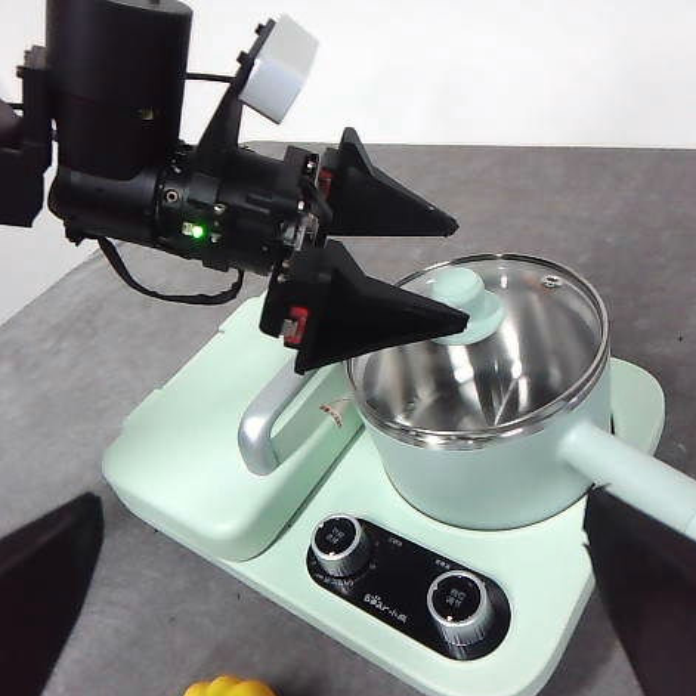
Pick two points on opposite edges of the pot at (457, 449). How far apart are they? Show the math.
Physical size ≈ 14.0 cm
Opposite edges: (413, 505), (609, 381)
Size in pixels = √((609 − 413)² + (505 − 381)²) = 232 px
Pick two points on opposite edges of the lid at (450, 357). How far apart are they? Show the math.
Physical size ≈ 15.1 cm
Opposite edges: (352, 385), (604, 315)
Size in pixels = √((604 − 352)² + (385 − 315)²) = 262 px
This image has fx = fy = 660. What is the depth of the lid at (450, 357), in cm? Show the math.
Depth = focal length × physical size ÷ size in pixels = 660 × 15.1 ÷ 262 = 38.0 cm
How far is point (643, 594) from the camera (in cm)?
10.0
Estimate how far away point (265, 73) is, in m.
0.297
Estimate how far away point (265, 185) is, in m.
0.324
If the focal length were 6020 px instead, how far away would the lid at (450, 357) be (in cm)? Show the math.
Depth = focal length × physical size ÷ size in pixels = 6020 × 15.1 ÷ 262 = 347.0 cm
